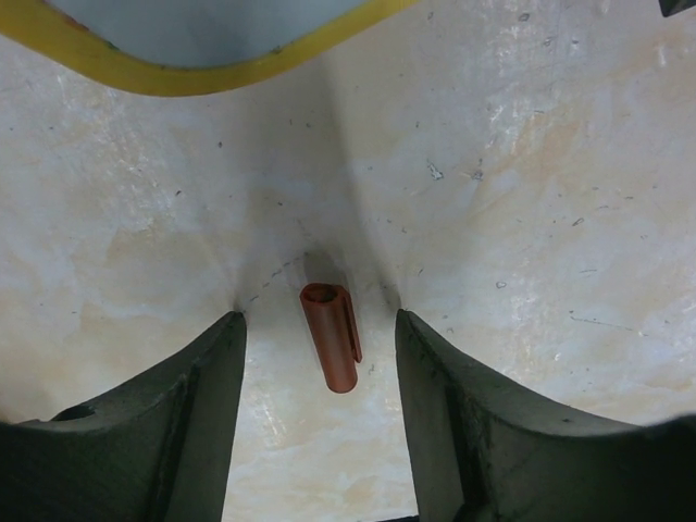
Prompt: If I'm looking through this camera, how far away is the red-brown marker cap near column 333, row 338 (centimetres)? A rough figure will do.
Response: ~15 cm

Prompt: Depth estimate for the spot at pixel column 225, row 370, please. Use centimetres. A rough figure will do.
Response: ~11 cm

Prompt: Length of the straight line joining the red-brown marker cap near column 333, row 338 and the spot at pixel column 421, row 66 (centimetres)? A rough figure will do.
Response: ~8 cm

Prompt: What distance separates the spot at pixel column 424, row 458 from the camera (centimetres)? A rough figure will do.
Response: ~10 cm

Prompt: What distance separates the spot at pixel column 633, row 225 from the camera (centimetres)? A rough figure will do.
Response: ~14 cm

